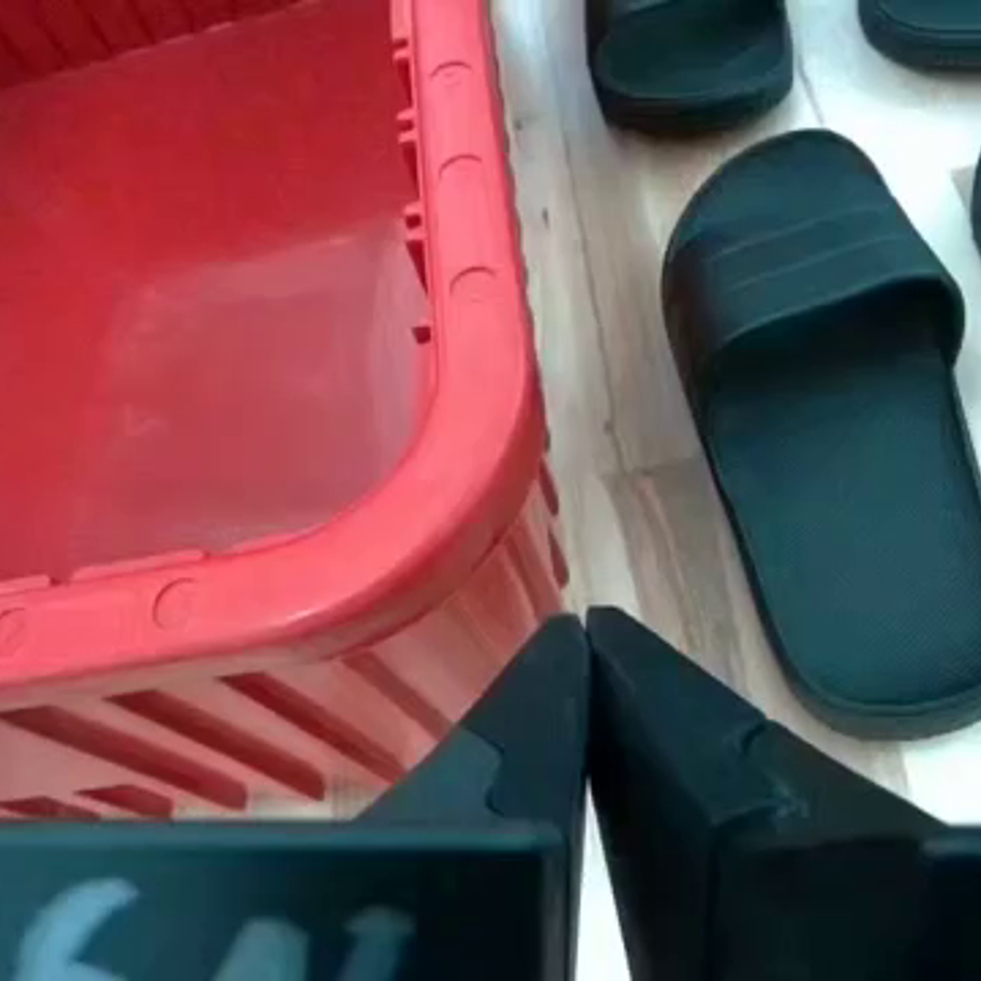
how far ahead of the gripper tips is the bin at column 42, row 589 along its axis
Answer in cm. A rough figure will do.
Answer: 4 cm
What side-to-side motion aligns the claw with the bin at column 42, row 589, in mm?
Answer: 92 mm left
